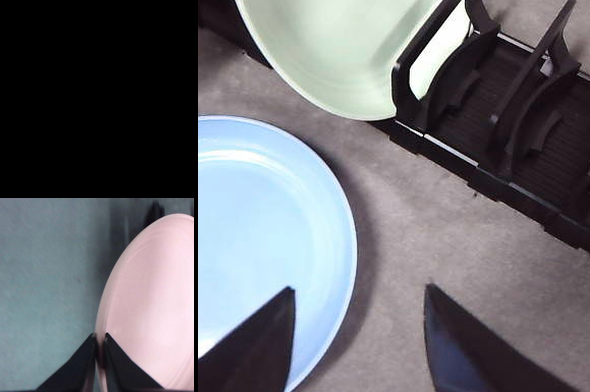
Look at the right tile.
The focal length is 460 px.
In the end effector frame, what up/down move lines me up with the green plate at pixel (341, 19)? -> 0.068m up
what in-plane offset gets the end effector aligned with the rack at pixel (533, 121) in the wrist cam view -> 0.121m to the right, 0.002m up
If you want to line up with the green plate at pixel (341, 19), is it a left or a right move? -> Left
